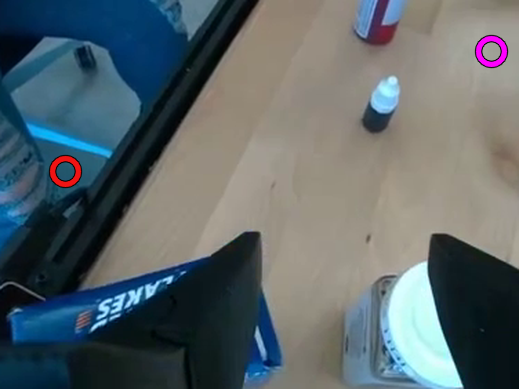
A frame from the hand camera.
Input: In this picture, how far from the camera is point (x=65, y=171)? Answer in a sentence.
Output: From the viewpoint of this photo, point (x=65, y=171) is 121.0 cm away.
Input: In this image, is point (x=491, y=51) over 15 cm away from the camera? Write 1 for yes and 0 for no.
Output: 1
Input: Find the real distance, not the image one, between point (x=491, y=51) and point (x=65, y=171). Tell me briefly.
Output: Straight-line distance, point (x=491, y=51) to point (x=65, y=171): 110.5 cm.
